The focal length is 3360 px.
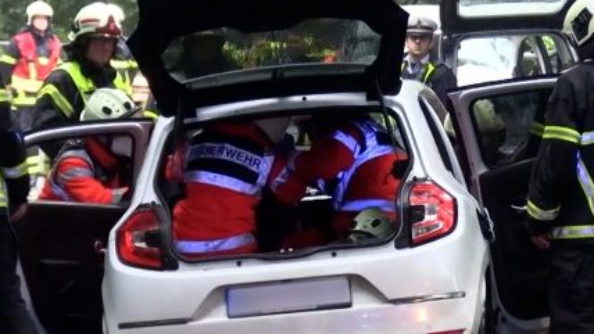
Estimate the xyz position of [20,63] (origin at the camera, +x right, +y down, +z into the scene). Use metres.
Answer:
(-2.71, -1.02, 32.92)

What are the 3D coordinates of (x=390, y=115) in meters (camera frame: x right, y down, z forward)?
(0.38, -0.21, 13.79)

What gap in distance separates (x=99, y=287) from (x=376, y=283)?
229cm

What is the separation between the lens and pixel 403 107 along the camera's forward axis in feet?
45.1

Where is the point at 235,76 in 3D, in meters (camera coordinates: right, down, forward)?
(-0.25, -0.37, 13.86)

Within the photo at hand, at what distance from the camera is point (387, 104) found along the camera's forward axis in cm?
1374

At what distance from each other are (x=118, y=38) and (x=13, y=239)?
5631 millimetres

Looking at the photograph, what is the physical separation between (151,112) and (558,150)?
135 inches

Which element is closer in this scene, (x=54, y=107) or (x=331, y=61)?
(x=331, y=61)

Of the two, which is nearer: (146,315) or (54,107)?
(146,315)

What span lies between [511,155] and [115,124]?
1770 millimetres

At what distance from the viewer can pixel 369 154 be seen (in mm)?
13935

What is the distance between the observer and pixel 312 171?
14305 millimetres

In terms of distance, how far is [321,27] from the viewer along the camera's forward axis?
45.3 ft

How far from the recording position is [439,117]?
14615 millimetres

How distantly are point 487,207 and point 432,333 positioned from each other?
5.47 ft

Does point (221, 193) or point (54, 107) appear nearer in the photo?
point (221, 193)

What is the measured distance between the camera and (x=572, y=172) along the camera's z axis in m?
14.0

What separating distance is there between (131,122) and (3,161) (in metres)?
1.44

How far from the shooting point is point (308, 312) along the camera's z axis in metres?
12.8

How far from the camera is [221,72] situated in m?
13.9
